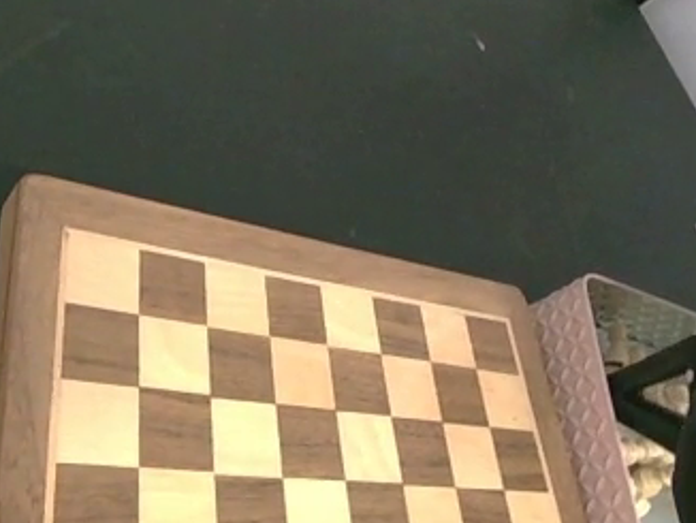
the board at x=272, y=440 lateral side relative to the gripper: left
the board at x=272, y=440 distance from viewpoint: 34 cm
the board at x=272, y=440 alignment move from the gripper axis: 1 cm to the left; 18 cm down
